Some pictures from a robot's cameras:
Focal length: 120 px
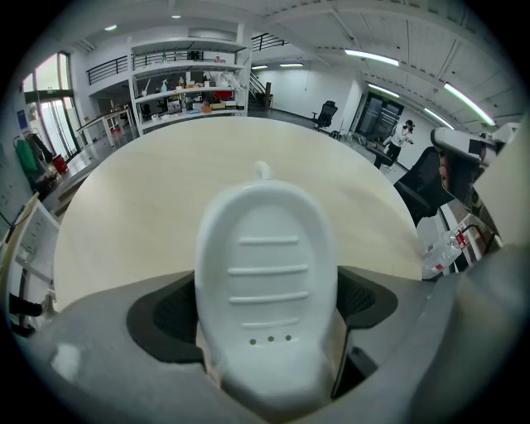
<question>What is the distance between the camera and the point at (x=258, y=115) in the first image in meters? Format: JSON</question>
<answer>{"value_m": 4.06}</answer>
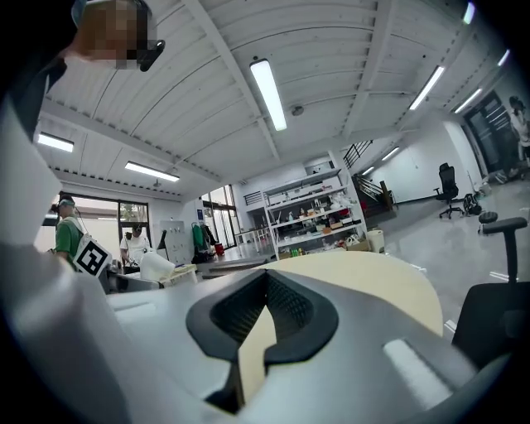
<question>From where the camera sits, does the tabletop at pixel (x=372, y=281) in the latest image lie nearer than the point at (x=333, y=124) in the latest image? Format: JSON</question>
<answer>{"value": true}</answer>
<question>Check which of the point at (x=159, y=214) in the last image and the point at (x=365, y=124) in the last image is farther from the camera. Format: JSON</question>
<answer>{"value": "point at (x=159, y=214) in the last image"}</answer>
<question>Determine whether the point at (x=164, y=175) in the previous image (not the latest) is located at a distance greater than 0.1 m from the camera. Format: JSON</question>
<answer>{"value": true}</answer>
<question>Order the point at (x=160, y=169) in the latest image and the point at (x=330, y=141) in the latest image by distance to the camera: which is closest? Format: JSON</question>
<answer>{"value": "point at (x=160, y=169) in the latest image"}</answer>
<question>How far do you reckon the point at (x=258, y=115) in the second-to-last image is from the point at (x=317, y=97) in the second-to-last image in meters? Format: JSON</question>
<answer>{"value_m": 2.39}</answer>
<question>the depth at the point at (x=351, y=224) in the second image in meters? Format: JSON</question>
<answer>{"value_m": 2.21}</answer>
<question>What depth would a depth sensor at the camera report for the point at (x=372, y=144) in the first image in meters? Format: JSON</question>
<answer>{"value_m": 4.21}</answer>
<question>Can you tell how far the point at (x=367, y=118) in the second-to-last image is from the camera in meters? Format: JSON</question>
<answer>{"value_m": 4.17}</answer>
